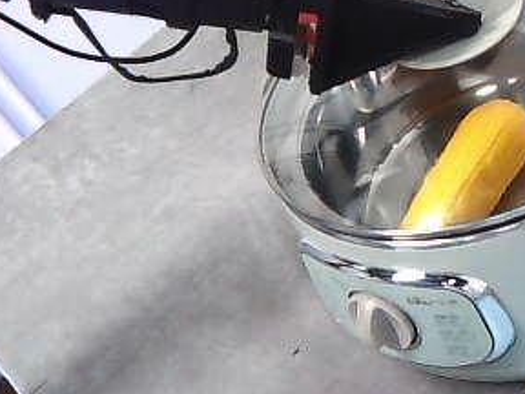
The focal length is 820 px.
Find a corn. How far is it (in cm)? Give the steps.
Location: (491, 143)
Edges: (441, 154), (502, 192)
Span in pixels = sqrt((502 - 441)**2 + (192 - 154)**2) = 72 px
True span ~ 4.1 cm
Distance = focal length * true span / span in pixels = 820 * 4.1 / 72 = 46.7 cm
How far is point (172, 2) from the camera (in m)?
0.356
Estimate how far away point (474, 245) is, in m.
0.361
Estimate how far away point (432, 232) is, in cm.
36.8
